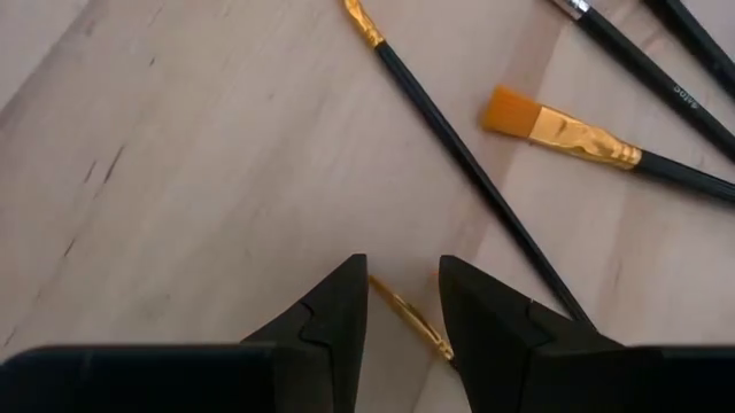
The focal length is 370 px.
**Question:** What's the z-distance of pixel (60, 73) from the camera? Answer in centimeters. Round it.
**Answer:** About 10 cm from the camera.

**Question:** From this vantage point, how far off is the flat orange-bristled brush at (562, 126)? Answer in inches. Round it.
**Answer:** Roughly 5 in from the viewpoint.

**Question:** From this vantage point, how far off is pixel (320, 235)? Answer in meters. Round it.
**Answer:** 0.11 m from the camera.

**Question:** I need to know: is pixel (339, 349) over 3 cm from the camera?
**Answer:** Yes.

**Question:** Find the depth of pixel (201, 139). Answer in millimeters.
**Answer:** 108 mm from the camera.

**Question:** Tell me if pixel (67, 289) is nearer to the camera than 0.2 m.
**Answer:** Yes.

